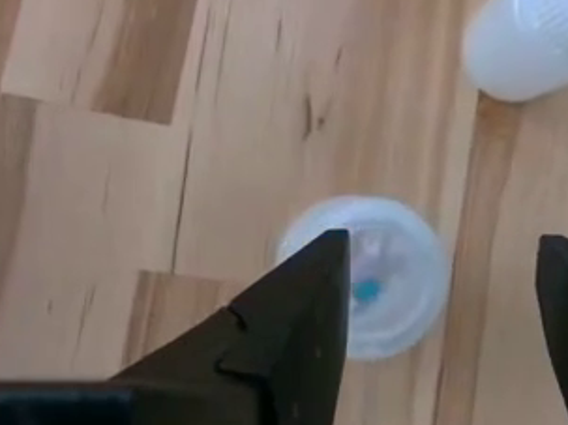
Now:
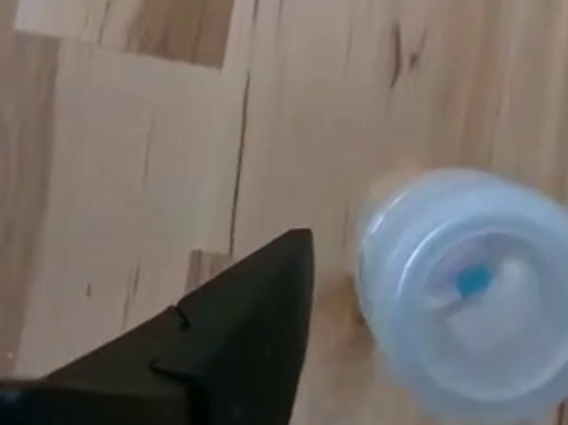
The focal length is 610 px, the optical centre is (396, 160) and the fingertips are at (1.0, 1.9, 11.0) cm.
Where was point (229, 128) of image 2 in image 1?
[174, 172]
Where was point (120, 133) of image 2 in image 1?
[85, 176]
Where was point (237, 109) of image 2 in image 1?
[181, 158]
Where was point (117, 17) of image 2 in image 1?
[86, 85]
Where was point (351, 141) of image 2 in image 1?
[272, 184]
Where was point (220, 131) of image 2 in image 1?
[166, 175]
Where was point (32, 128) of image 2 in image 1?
[10, 171]
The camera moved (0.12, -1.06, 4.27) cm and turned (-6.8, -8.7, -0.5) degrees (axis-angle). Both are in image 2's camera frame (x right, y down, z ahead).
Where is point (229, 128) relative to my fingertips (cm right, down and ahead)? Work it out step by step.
In image 1: (174, 172)
Lens distortion: small
Corrected for the turn = (174, 172) rotated by (6.8, 8.7, 0.5) degrees = (274, 99)
Disparity in x = 274 - 229 = 45 px
Pixels from centre = 274 - 396 = -122 px
Depth = (focal length * move right - pixels from centre * move ahead) / disparity = (610 * 0.12 - (-122) * 4.27) / 45 = (73.2 - (-520.94)) / 45 = 594.14 / 45 = 13.2 cm
Right of the camera = (x - centre x) * depth / focal length = (229 - 396) * 13.2 / 610 = -3.6 cm
Down from the camera = (y - centre y) * depth / focal length = (128 - 160) * 13.2 / 610 = -0.7 cm
From the fingertips = (right, down, depth) - fingertips = (-3.6, -0.7, 13.2) - (1.0, 1.9, 11.0) = (-4.6, -2.6, 2.2) cm
Would the fingertips close on that exact spot? no
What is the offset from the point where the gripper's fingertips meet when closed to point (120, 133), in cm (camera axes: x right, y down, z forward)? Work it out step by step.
In image 1: (85, 176)
Lens distortion: small
Corrected for the turn = (85, 176) rotated by (6.8, 8.7, 0.5) degrees = (193, 102)
Disparity in x = 193 - 120 = 73 px
Pixels from centre = 193 - 396 = -203 px
Depth = (focal length * move right - pixels from centre * move ahead) / disparity = (610 * 0.12 - (-203) * 4.27) / 73 = (73.2 - (-866.81)) / 73 = 940.01 / 73 = 12.9 cm
Right of the camera = (x - centre x) * depth / focal length = (120 - 396) * 12.9 / 610 = -5.8 cm
Down from the camera = (y - centre y) * depth / focal length = (133 - 160) * 12.9 / 610 = -0.6 cm
From the fingertips = (right, down, depth) - fingertips = (-5.8, -0.6, 12.9) - (1.0, 1.9, 11.0) = (-6.8, -2.5, 1.9) cm
Would the fingertips close on that exact spot? no
